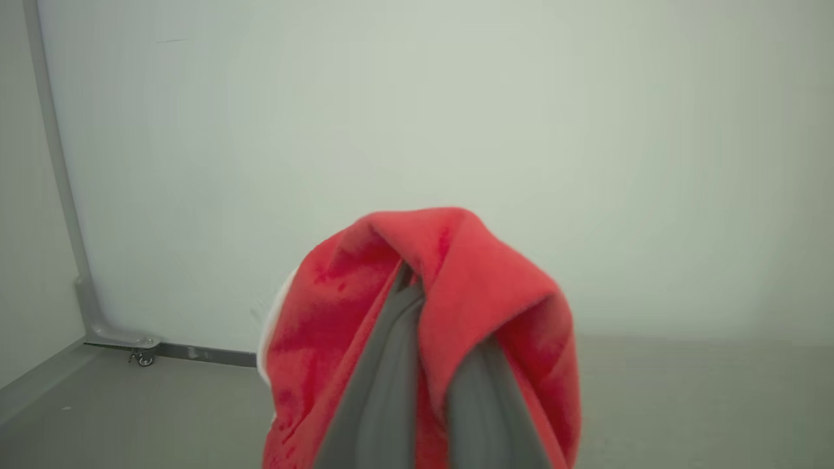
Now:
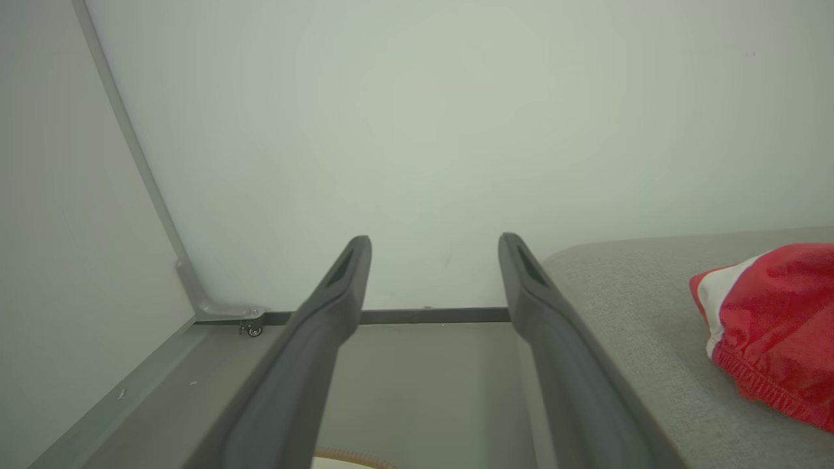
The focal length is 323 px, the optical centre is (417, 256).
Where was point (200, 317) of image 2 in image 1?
[90, 339]
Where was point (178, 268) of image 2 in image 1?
[77, 286]
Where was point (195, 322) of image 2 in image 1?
[84, 343]
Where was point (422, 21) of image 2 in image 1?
[350, 121]
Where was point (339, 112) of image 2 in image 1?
[268, 175]
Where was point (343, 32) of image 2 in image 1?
[281, 112]
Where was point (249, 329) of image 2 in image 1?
[139, 358]
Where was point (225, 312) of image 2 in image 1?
[118, 337]
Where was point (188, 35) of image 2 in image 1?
[138, 78]
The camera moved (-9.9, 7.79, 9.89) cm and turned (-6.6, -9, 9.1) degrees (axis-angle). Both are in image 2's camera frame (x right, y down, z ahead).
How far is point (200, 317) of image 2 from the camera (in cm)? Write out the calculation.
In image 1: (90, 339)
Lens distortion: too large to triangulate
Depth by eye ≈ 96.2 cm
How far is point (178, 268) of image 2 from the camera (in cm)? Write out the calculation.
In image 1: (77, 286)
Lens distortion: too large to triangulate
Depth by eye ≈ 92.2 cm
